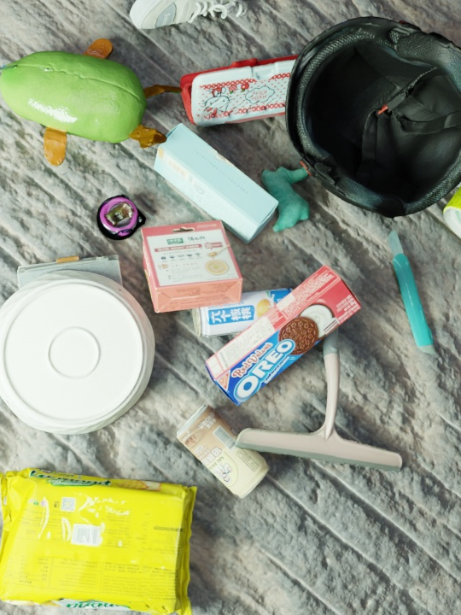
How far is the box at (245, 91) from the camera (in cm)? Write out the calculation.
Opposite edges: (180, 94), (290, 75)
Actual size ≈ 15.5 cm
Size in the image = √((290 - 180)² + (94 - 75)²) = 112 px
Focal length ≈ 780 px
Distance from the camera = focal length · actual size / size in the image = 780 · 15.5 / 112 = 107.9 cm
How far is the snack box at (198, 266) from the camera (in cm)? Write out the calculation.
Opposite edges: (144, 271), (235, 259)
Actual size ≈ 12.1 cm
Size in the image = √((235 - 144)² + (271 - 259)²) = 92 px
Distance from the camera = focal length · actual size / size in the image = 780 · 12.1 / 92 = 102.6 cm
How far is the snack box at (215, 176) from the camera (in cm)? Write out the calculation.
Opposite edges: (160, 144), (264, 227)
Actual size ≈ 18.1 cm
Size in the image = √((264 - 160)² + (227 - 144)²) = 133 px
Distance from the camera = focal length · actual size / size in the image = 780 · 18.1 / 133 = 106.2 cm
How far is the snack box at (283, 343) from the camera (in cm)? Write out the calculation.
Opposite edges: (218, 387), (346, 284)
Actual size ≈ 20.9 cm
Size in the image = √((346 - 218)² + (387 - 284)²) = 164 px
Distance from the camera = focal length · actual size / size in the image = 780 · 20.9 / 164 = 99.4 cm
